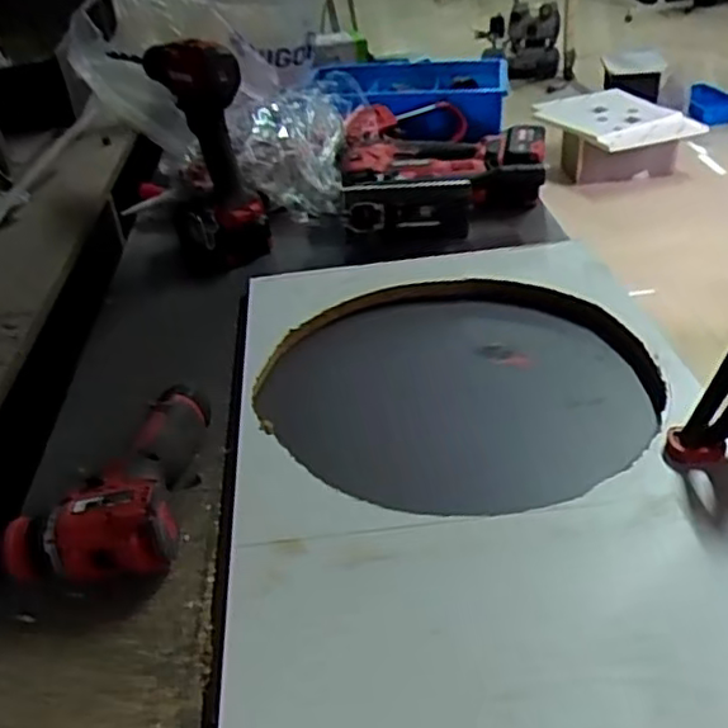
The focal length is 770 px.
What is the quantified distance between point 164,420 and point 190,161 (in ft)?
1.635

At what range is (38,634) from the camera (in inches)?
20.27

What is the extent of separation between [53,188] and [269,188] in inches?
10.56

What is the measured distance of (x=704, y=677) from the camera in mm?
428

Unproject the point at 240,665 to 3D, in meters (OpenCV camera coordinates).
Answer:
(-0.074, 0.181, 0.461)

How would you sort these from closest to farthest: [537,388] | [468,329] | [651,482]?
[651,482]
[537,388]
[468,329]

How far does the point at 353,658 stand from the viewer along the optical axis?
18.16 inches

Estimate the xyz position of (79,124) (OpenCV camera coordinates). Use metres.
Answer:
(-0.396, -0.333, 1.069)

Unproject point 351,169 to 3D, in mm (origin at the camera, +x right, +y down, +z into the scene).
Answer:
(-15, -241, 952)

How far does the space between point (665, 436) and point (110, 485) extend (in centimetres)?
41.8

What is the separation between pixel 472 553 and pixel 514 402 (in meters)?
0.215

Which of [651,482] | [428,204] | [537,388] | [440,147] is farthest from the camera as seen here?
[440,147]

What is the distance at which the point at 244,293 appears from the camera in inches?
35.17

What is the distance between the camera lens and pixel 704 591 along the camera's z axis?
478 mm

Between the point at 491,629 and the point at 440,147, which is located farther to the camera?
the point at 440,147

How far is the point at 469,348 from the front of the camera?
754 millimetres

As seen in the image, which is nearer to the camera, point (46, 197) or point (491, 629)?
point (491, 629)

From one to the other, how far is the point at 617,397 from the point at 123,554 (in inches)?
16.53

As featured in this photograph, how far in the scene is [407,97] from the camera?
1.168m

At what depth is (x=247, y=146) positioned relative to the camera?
0.990 meters

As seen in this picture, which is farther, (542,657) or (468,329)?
(468,329)

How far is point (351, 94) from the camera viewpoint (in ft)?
3.769

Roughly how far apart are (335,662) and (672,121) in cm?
251.9
